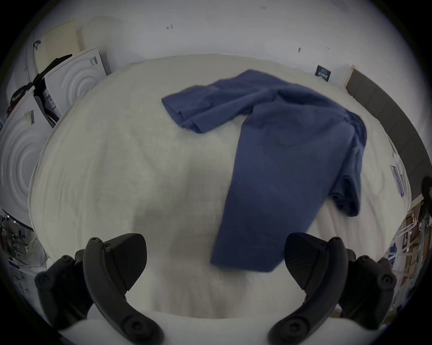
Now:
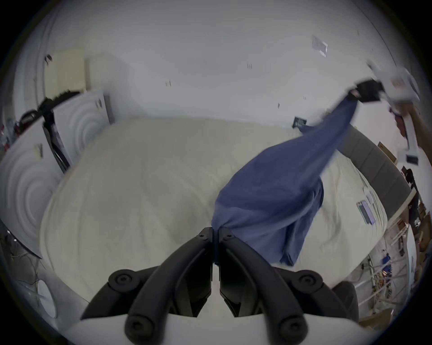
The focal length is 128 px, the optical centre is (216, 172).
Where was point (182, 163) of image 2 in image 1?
[180, 78]
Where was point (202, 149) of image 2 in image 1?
[207, 69]
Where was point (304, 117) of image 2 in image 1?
[328, 68]
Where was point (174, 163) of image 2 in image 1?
[169, 80]
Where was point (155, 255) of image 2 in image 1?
[111, 190]
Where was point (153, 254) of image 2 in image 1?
[108, 190]
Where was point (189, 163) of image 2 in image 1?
[189, 77]
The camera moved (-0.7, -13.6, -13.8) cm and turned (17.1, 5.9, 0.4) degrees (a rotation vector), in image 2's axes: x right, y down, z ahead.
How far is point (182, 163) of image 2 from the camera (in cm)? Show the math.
Same point in image 1: (180, 78)
Lens distortion: too large to triangulate
Depth by eye ≈ 48.5 cm
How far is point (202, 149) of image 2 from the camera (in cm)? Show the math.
Same point in image 1: (207, 69)
Lens distortion: too large to triangulate
Depth by eye ≈ 56.4 cm
